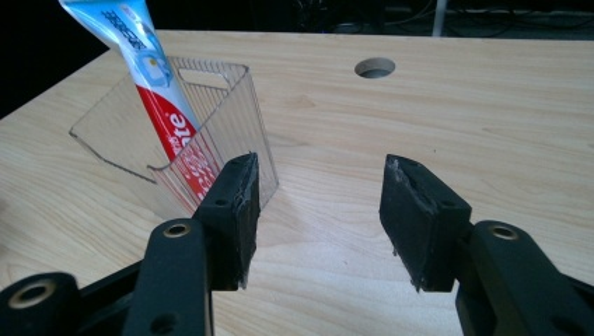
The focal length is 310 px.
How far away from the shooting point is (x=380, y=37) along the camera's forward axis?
43.2 cm

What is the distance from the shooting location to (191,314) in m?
0.048

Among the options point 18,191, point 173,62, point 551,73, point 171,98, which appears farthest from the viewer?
point 18,191

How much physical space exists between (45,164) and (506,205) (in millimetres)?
496

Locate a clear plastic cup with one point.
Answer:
(210, 119)

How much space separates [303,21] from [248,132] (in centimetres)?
164.4

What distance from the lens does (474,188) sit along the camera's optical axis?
0.240 m

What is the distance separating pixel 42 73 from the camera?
2.139 feet

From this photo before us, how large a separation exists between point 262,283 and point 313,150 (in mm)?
137

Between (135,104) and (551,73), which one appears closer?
(135,104)

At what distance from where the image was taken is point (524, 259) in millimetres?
59

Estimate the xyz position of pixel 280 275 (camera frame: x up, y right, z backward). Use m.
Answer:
(-0.079, -0.011, -0.223)

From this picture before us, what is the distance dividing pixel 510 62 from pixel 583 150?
139mm

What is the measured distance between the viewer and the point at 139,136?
26.2 centimetres

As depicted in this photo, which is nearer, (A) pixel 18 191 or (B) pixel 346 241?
(B) pixel 346 241

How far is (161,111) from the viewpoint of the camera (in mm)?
211

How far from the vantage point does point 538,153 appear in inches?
9.82

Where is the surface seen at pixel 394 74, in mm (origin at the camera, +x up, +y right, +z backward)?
(111, 117, -363)
